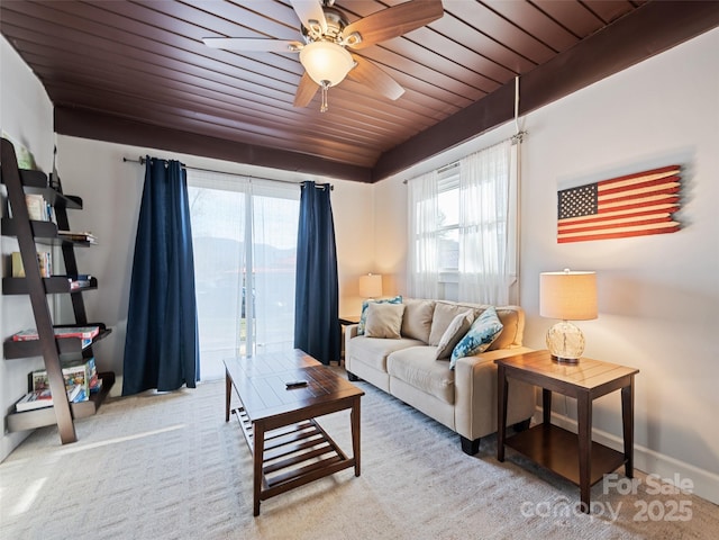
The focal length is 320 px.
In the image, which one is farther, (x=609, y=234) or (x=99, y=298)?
(x=99, y=298)

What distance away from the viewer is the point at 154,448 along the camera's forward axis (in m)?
2.15

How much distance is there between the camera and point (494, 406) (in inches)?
83.7

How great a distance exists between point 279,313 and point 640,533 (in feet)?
11.0

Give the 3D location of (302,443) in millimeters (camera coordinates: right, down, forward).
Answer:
(-372, 1139, 2068)

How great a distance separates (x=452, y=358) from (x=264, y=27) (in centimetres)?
247

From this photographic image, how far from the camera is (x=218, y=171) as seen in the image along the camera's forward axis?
3533mm

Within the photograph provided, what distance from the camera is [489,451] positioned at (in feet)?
6.97

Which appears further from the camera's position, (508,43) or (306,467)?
(508,43)

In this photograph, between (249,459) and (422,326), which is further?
(422,326)

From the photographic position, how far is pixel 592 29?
80.3 inches

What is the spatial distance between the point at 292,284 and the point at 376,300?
3.64 ft

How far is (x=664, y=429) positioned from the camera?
1837 millimetres

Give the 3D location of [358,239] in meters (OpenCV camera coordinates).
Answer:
(-0.01, -0.44, 4.46)

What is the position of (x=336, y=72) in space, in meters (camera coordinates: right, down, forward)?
(-0.12, -1.05, 1.69)

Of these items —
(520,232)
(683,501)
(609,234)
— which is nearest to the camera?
(683,501)

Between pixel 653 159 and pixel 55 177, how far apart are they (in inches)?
172

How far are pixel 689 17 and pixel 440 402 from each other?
105 inches

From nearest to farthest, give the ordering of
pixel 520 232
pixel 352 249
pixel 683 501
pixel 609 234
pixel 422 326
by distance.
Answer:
1. pixel 683 501
2. pixel 609 234
3. pixel 520 232
4. pixel 422 326
5. pixel 352 249

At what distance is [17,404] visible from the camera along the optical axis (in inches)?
84.3

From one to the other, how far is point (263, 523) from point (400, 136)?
3.64 meters

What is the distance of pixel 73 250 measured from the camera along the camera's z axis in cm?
290

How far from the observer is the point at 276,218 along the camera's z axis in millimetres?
3850
